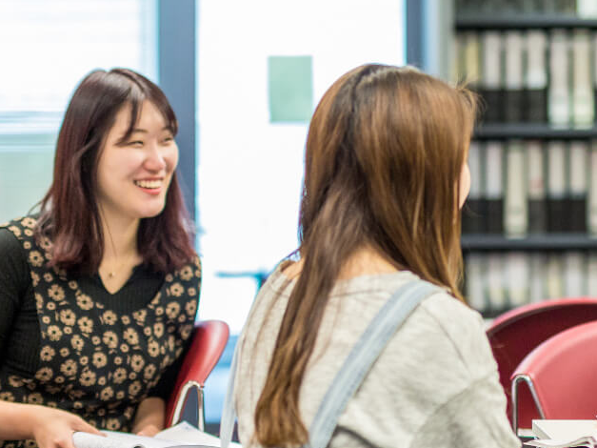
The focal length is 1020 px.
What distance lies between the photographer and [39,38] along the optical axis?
16.6 feet

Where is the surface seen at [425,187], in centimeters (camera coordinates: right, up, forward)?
(13, 4, 107)

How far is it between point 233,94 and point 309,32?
496 millimetres

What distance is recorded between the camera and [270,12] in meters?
5.12

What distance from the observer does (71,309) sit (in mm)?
1834

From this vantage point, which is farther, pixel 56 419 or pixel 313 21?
pixel 313 21

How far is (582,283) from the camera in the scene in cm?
429

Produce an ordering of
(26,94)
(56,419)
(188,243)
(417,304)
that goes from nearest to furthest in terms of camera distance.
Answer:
(417,304) < (56,419) < (188,243) < (26,94)

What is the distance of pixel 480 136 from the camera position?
4264 mm

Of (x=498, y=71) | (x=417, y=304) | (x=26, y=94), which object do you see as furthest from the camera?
(x=26, y=94)

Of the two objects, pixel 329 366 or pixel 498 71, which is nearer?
pixel 329 366

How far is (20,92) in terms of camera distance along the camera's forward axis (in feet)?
16.6

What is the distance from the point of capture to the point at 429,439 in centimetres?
100

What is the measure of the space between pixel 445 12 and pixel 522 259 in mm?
1085

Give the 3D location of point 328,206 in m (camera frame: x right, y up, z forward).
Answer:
(0.03, 0.02, 1.08)

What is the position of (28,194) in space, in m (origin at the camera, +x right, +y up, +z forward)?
(-1.31, 0.14, 5.07)

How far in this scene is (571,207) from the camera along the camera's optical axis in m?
4.24

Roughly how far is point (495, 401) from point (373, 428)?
0.42 feet

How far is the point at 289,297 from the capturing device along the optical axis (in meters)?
1.10

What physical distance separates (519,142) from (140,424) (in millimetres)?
2707

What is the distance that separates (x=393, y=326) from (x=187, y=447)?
0.61 metres

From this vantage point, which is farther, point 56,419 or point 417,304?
point 56,419

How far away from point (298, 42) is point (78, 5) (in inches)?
42.9
